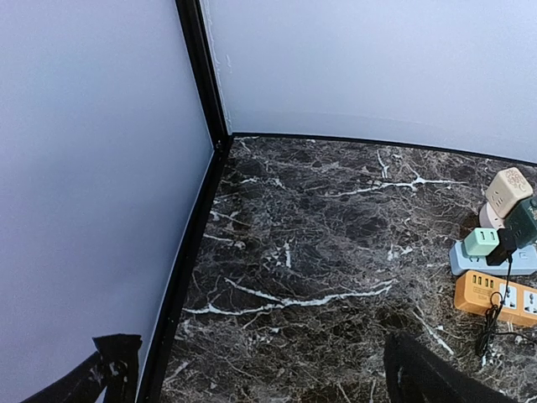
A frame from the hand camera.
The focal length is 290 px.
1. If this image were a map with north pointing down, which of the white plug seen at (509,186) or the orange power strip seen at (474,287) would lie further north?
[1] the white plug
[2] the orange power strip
[2]
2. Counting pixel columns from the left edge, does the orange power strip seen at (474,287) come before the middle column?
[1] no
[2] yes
[1]
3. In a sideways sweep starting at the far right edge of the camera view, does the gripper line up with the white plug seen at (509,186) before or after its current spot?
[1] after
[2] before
[2]
